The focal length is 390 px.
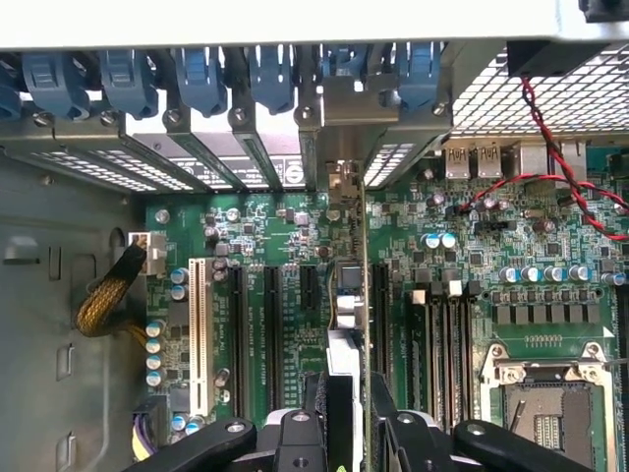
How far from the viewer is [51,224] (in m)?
0.158

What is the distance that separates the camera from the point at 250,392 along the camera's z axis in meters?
0.223

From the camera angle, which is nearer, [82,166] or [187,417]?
[82,166]

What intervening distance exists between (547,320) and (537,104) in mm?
128

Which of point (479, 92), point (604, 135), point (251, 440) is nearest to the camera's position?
point (251, 440)

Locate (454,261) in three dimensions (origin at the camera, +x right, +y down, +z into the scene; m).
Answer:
(0.082, 0.012, 0.226)

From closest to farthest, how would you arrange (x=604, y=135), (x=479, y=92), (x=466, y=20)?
(x=466, y=20)
(x=479, y=92)
(x=604, y=135)

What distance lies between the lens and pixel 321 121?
11.8 cm

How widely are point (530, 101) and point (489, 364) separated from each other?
161 millimetres

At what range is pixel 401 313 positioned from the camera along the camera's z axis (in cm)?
22.5

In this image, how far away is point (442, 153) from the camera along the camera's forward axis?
0.215 metres

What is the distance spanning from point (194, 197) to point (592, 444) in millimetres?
272

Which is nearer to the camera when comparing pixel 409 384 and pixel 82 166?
pixel 82 166

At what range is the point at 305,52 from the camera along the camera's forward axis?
0.112 m

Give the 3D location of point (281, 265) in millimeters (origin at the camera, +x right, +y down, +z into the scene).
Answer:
(-19, 14, 227)

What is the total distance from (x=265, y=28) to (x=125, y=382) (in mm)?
205

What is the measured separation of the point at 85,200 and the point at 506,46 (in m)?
0.181

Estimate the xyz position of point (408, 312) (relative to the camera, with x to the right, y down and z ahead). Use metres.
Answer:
(0.055, 0.042, 0.225)

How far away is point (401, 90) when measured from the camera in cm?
10.8

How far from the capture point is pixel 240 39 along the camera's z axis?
0.254 feet

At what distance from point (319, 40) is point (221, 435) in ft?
0.313

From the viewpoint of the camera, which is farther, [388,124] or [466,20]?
[388,124]

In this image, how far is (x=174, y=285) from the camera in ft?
0.733
